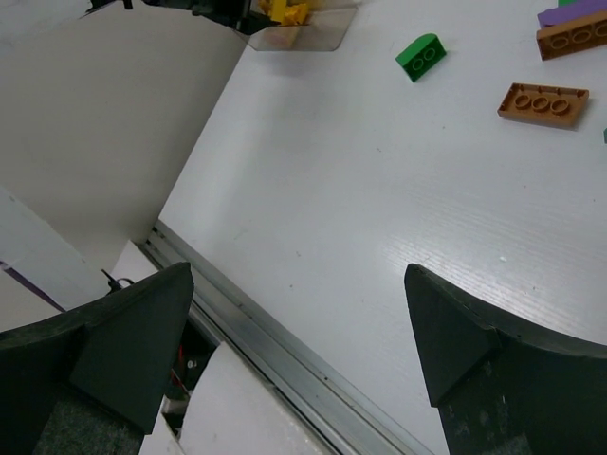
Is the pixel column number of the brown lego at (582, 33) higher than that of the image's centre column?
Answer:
Yes
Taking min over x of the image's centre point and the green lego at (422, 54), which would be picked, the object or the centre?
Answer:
The centre
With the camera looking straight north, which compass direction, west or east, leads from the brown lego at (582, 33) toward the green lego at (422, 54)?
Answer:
West
